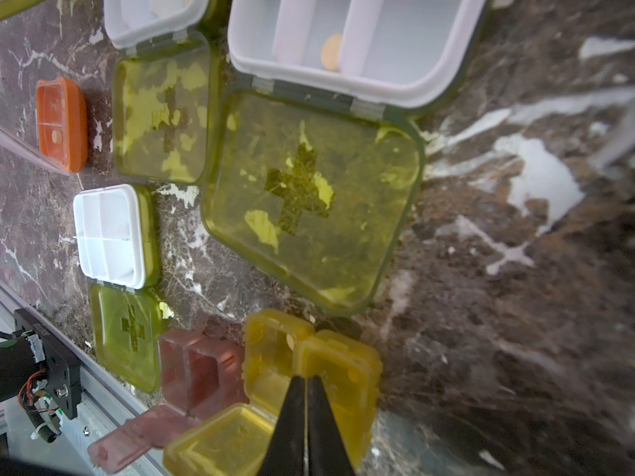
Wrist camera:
Q: How far is point (x=223, y=213) from me, looking through this camera (centimetres)? Tell me briefly.
A: Maybe 14.5 centimetres.
Q: Check whether the distance from the camera to point (x=576, y=204) is below 4 centimetres. Return a boolean.
A: False
Q: Depth reading at point (x=286, y=265) (centimetres)? Tell me briefly.
A: 12.8 centimetres.
